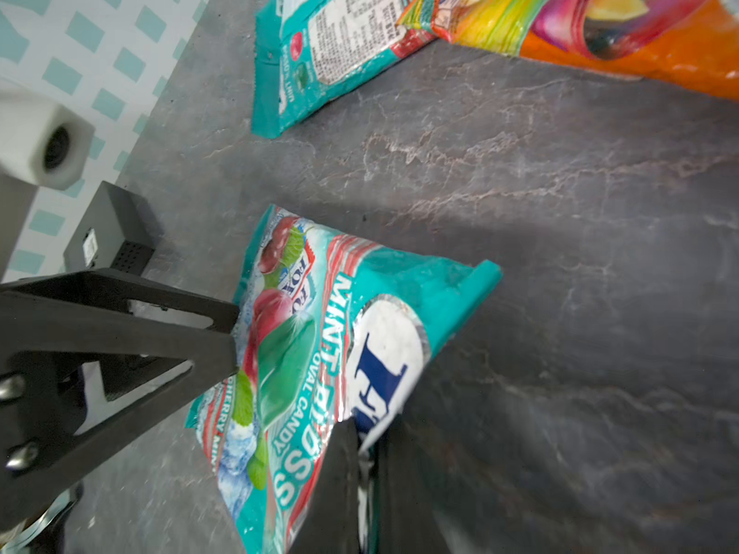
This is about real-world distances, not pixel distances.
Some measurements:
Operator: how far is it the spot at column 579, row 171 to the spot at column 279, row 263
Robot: 13.4 cm.
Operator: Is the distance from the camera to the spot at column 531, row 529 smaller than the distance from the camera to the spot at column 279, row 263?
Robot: Yep.
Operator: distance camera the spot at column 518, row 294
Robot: 11.5 cm.
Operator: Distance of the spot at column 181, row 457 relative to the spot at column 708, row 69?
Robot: 28.5 cm.
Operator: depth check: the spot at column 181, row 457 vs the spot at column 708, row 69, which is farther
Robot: The spot at column 181, row 457.
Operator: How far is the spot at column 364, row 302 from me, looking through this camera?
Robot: 10.2 cm.
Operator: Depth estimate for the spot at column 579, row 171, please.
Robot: 11.4 cm.
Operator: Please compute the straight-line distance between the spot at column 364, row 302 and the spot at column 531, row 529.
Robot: 8.3 cm.
